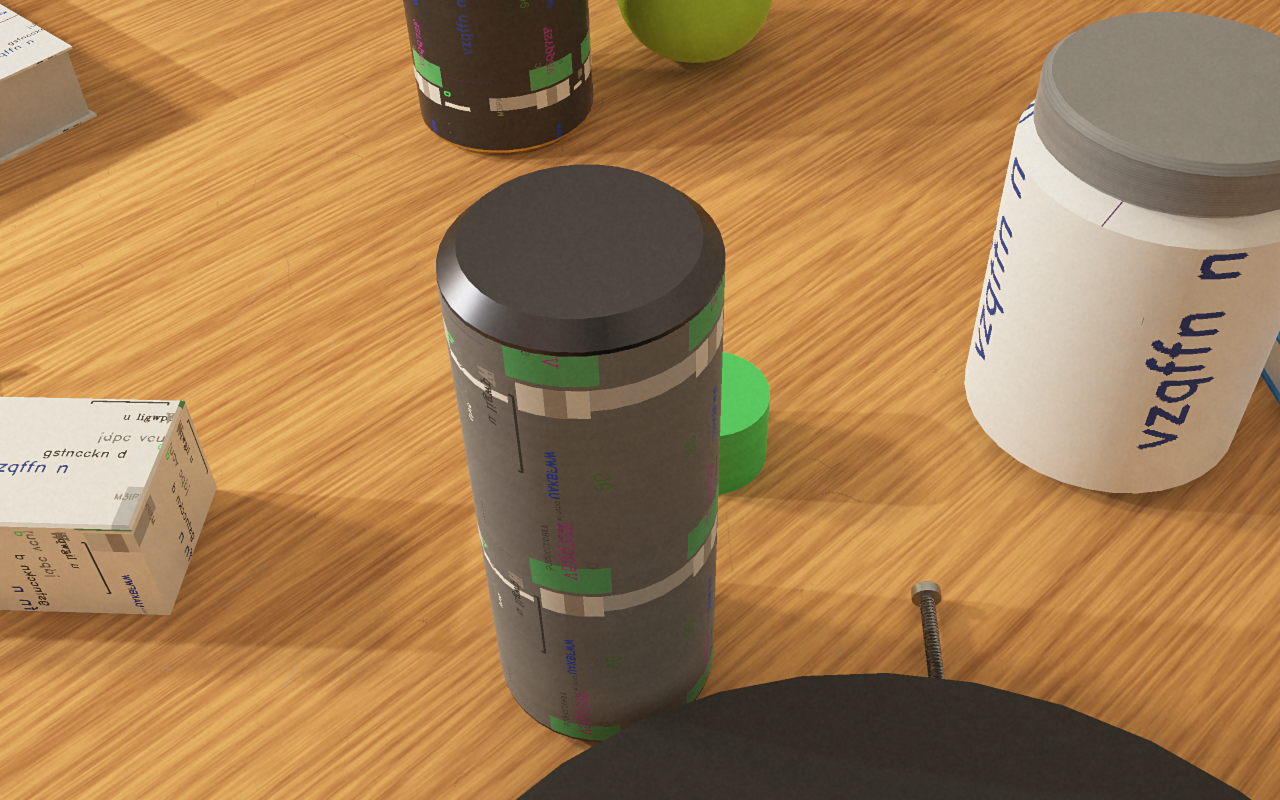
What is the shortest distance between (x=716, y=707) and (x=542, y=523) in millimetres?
73

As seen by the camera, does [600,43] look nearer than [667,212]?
No

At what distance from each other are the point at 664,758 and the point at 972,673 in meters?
0.09

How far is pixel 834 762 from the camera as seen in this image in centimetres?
29.8

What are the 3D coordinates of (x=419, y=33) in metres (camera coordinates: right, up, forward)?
(-0.077, 0.128, 0.465)

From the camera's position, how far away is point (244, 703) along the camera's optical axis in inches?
12.92

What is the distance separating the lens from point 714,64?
1.751 feet

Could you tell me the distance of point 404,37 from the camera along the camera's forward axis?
0.55m

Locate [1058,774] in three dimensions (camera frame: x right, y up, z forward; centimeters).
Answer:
(9.2, -8.3, 29.3)

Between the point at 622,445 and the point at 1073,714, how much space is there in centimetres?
13.1

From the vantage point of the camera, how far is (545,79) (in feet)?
1.54

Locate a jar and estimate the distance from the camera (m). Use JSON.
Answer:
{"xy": [1134, 254], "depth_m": 0.309}

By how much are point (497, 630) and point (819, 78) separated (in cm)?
30.0

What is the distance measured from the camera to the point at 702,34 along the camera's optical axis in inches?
19.84

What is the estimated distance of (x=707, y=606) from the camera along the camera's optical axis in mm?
302

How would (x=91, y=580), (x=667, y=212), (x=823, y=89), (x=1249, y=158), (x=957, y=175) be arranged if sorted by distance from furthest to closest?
(x=823, y=89)
(x=957, y=175)
(x=91, y=580)
(x=1249, y=158)
(x=667, y=212)

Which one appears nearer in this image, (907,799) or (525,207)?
(525,207)

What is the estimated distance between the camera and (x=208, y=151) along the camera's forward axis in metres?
0.50
